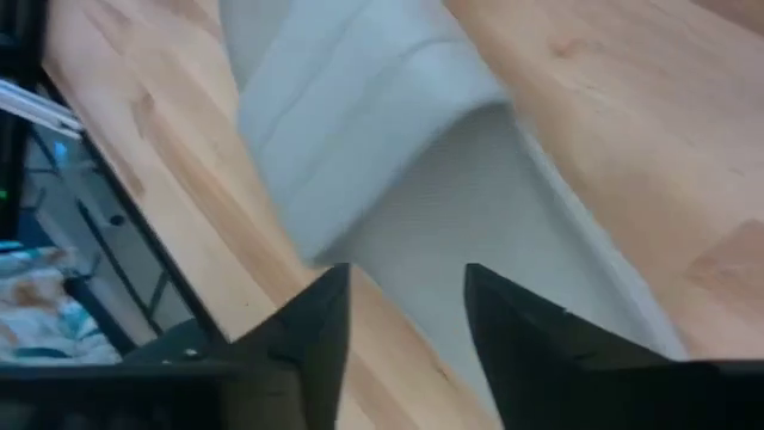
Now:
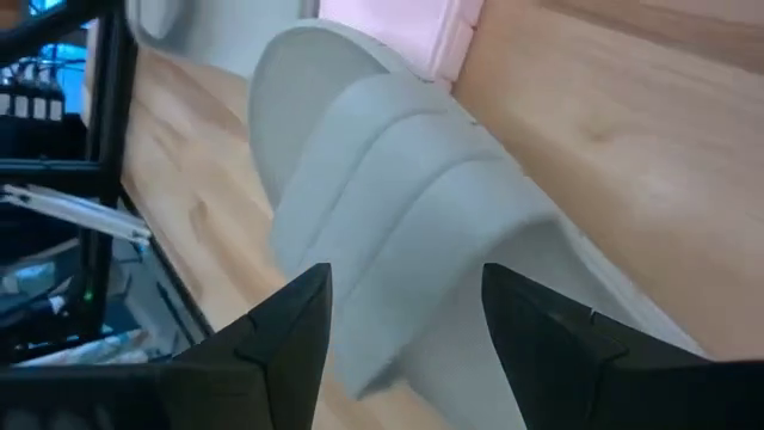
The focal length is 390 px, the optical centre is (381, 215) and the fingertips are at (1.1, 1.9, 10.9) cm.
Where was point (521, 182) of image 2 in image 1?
[478, 65]
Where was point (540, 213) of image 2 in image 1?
[492, 95]
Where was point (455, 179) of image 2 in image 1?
[423, 60]
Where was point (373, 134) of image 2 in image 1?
[350, 15]
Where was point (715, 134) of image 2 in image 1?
[665, 59]
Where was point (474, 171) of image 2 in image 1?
[440, 52]
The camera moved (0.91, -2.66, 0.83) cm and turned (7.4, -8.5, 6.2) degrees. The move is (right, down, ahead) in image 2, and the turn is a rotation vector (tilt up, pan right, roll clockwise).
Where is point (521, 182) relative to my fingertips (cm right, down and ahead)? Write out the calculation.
In image 1: (478, 65)
Lens distortion: small
Corrected for the turn = (478, 65) rotated by (-7.4, 8.5, -6.2) degrees = (522, 102)
Disparity in y = 102 - 182 = -80 px
Pixels from centre = 102 - 215 = -113 px
Depth = (focal length × move down - pixels from centre × move ahead) / disparity = (390 × (-2.66) - (-113) × 0.83) / (-80) = (-1037.4 - (-93.79)) / (-80) = -943.61 / (-80) = 11.8 cm
Right of the camera = (x - centre x) × depth / focal length = (521 - 381) × 11.8 / 390 = 4.2 cm
Down from the camera = (y - centre y) × depth / focal length = (182 - 215) × 11.8 / 390 = -1.0 cm
Offset = (right, down, depth) - fingertips = (4.2, -1.0, 11.8) - (1.1, 1.9, 10.9) = (3.1, -2.9, 0.9) cm
Between the fingers? no
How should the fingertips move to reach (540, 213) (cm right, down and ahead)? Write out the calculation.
In image 1: (492, 95)
Lens distortion: small
Corrected for the turn = (492, 95) rotated by (-7.4, 8.5, -6.2) degrees = (541, 129)
Disparity in y = 129 - 213 = -84 px
Pixels from centre = 129 - 215 = -86 px
Depth = (focal length × move down - pixels from centre × move ahead) / disparity = (390 × (-2.66) - (-86) × 0.83) / (-84) = (-1037.4 - (-71.38)) / (-84) = -966.02 / (-84) = 11.5 cm
Right of the camera = (x - centre x) × depth / focal length = (540 - 381) × 11.5 / 390 = 4.7 cm
Down from the camera = (y - centre y) × depth / focal length = (213 - 215) × 11.5 / 390 = -0.1 cm
Offset = (right, down, depth) - fingertips = (4.7, -0.1, 11.5) - (1.1, 1.9, 10.9) = (3.6, -2.0, 0.6) cm
Between the fingers? maybe
